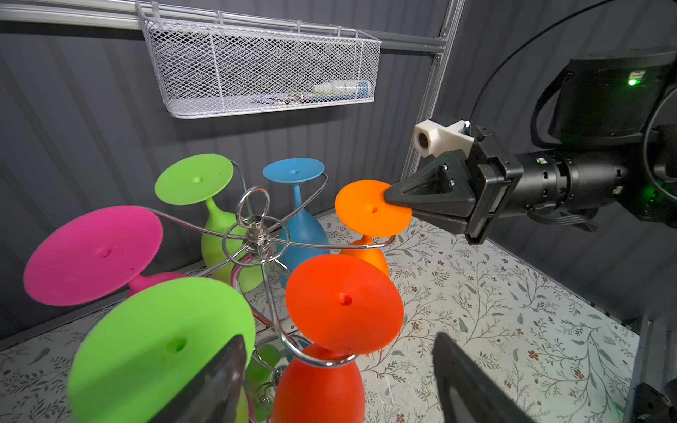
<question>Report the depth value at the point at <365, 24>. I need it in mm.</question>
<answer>565mm.</answer>
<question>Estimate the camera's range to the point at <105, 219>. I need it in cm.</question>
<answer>17.8cm.</answer>
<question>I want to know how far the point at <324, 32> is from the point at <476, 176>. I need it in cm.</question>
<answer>46.4cm.</answer>
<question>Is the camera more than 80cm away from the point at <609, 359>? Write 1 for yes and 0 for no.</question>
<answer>0</answer>
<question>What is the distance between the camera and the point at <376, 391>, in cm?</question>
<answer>41.0cm.</answer>
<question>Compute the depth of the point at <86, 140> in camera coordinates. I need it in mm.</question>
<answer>377mm.</answer>
